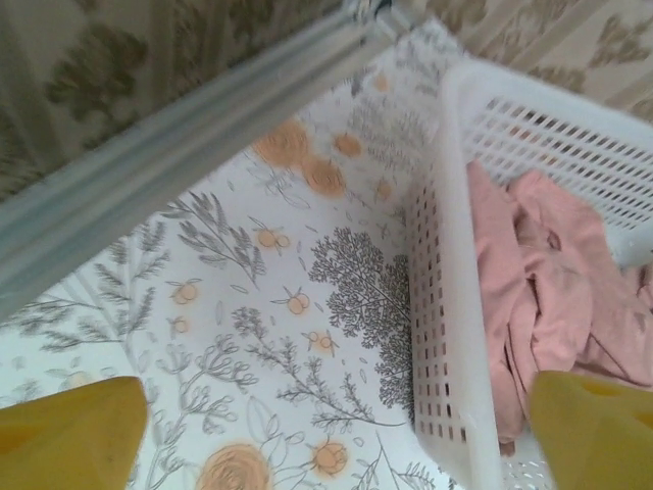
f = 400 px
In standard pixel coordinates, does the pink tee at (551, 276) have a larger x-coordinate than the aluminium frame post at (205, 143)? Answer in JSON. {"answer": "yes"}
If a text caption were centered exactly between the pink tee at (551, 276) and the aluminium frame post at (205, 143), on which side of the caption would the aluminium frame post at (205, 143) be: left or right? Answer in JSON. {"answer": "left"}
